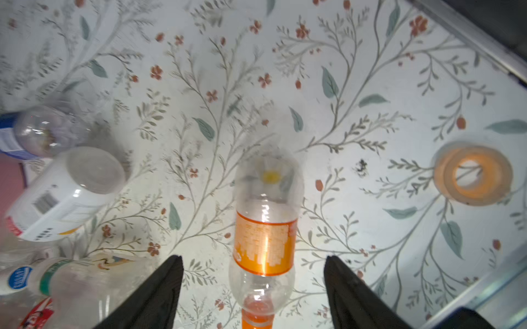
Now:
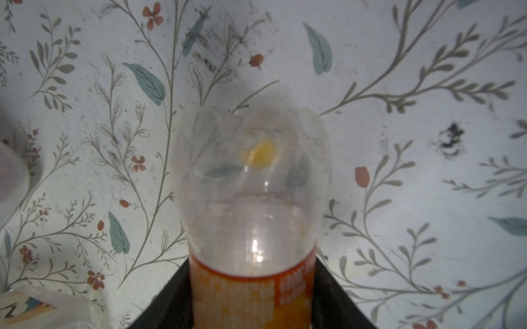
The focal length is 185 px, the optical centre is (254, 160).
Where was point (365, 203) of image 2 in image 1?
[321, 200]
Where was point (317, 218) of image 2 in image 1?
[296, 206]
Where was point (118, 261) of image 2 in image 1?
[172, 235]
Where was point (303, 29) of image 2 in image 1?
[289, 109]
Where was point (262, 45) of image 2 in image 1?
[268, 115]
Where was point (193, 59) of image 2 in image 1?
[232, 119]
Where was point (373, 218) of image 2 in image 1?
[326, 208]
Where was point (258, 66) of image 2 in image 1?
[265, 125]
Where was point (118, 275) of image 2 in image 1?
[170, 245]
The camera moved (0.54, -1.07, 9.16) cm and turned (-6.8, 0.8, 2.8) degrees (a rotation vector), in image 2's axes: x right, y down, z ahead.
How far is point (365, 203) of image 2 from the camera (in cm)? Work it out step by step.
In image 1: (321, 200)
Lens distortion: small
With the camera's turn undone = (321, 200) rotated by (6.8, -0.8, -2.8) degrees = (318, 174)
Shift in x = 318 − 365 = -47 px
Pixels from centre = 318 − 254 = 64 px
Depth = (focal length × move right − pixels from centre × move ahead) ÷ shift = (185 × 0.54 − 64 × 9.16) ÷ (-47) = (99.9 − 586.24) ÷ (-47) = -486.34 ÷ (-47) = 10.3 cm
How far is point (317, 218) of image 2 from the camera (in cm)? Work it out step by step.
In image 1: (296, 206)
Lens distortion: small
With the camera's turn undone = (296, 206) rotated by (6.8, -0.8, -2.8) degrees = (294, 181)
Shift in y = 181 − 218 = -37 px
Pixels from centre = 181 − 160 = 21 px
Depth = (focal length × move down − pixels from centre × move ahead) ÷ shift = (185 × (-1.07) − 21 × 9.16) ÷ (-37) = (-197.95 − 192.36) ÷ (-37) = -390.31 ÷ (-37) = 10.5 cm
